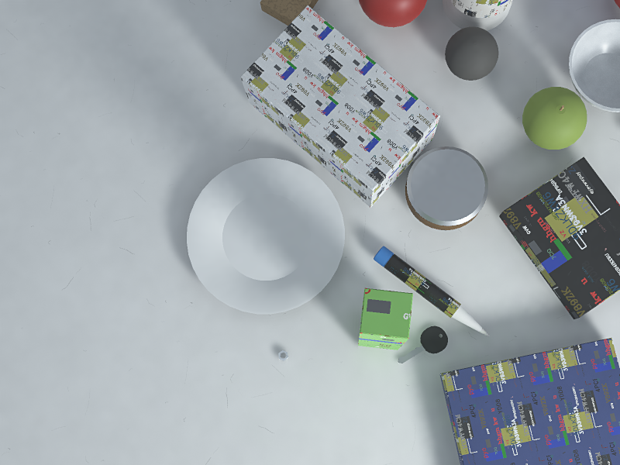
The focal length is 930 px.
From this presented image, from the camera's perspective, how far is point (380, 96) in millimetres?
939

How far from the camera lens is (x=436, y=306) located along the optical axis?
3.197 ft

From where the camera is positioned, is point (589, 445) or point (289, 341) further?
point (289, 341)

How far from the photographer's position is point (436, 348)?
0.976 meters

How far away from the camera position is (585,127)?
977 mm

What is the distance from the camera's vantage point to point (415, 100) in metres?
0.936

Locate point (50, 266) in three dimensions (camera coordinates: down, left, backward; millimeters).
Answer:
(36, 281, -1012)

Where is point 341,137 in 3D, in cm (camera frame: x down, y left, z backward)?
(-9.5, -3.1, -93.3)

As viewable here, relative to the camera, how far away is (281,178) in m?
1.006

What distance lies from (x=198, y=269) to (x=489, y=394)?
1.074 ft

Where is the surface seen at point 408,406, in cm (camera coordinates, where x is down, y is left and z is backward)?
(18.1, -10.2, -97.0)

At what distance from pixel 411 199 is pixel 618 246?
0.710 feet

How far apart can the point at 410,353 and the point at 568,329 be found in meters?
0.167

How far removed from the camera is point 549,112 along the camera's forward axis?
0.956 meters

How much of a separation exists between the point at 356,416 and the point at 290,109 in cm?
32.3

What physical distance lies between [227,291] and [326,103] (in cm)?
22.3

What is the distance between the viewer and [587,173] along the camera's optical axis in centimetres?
97.5

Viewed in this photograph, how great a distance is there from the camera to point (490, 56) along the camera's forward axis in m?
0.981

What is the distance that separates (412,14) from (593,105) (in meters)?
0.213
